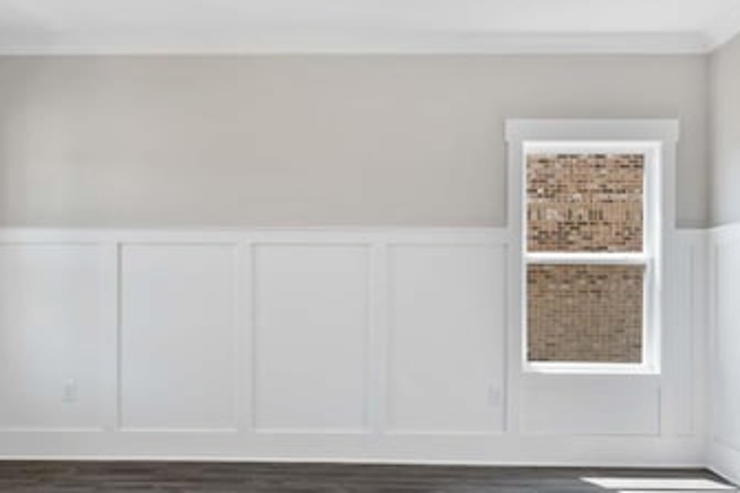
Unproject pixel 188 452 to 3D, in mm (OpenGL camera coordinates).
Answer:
(-1129, -1287, -4442)

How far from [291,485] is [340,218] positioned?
1632mm

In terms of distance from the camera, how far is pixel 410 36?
4.52 meters

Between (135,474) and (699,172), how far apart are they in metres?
3.83

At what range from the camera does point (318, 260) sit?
4.52 metres

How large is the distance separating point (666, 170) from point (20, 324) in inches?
162

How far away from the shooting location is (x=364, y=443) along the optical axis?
4.43m

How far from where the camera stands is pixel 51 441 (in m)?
4.47

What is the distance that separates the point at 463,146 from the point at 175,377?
7.53 feet

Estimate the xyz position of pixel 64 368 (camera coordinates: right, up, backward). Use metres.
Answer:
(-1.90, -0.77, -4.50)

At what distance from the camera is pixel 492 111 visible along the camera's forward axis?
179 inches

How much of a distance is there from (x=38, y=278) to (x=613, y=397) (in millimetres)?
3641

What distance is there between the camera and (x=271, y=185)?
15.0 feet

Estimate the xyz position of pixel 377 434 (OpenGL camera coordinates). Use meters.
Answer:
(0.05, -1.17, -4.42)

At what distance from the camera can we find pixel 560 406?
4.40 m

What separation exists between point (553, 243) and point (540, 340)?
61cm

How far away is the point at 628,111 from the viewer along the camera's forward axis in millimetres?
4525

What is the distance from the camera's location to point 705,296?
14.3ft
